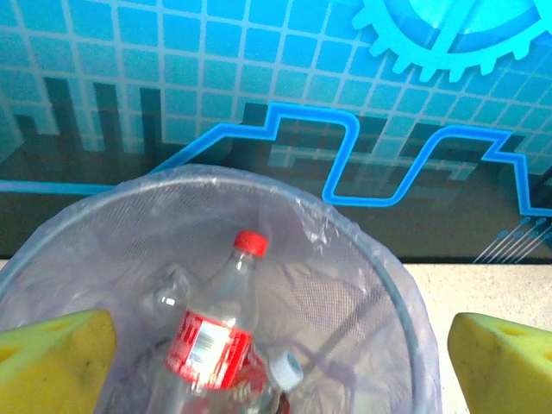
Q1. Should the gripper move right or left so that it ends up closer to the bin located at (341, 305)?
A1. right

Q2. In this view, are the fingertips located to the right of the red-capped bottle? (yes/no)
A2. yes

Q3. Going by the photo, to move the bin located at (341, 305) to where the red cap located at (250, 241) is, would you go right or left?
A3. left

Q4. In image coordinates, must the red cap located at (250, 241) move up or down to reach the bin located at (341, 305)?
A4. down

Q5. For the red-capped bottle to reach the red cap located at (250, 241), which vertical direction in the image does it need to move?
A5. up

